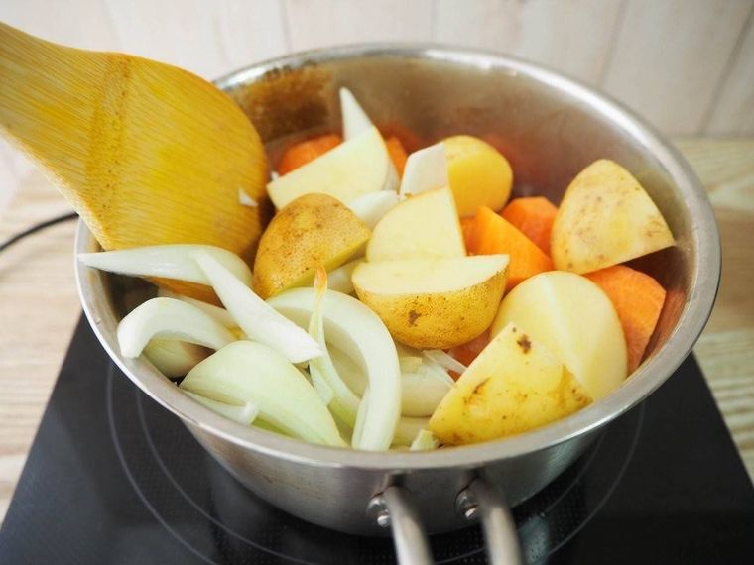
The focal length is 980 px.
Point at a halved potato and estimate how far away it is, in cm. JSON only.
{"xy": [508, 393], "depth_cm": 28.0}
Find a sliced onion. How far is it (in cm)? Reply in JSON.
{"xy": [166, 262], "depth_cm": 31.4}
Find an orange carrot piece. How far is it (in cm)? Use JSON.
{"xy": [632, 305], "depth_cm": 32.8}
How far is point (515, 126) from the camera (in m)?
0.388
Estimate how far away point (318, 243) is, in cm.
32.2
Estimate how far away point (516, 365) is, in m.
0.279
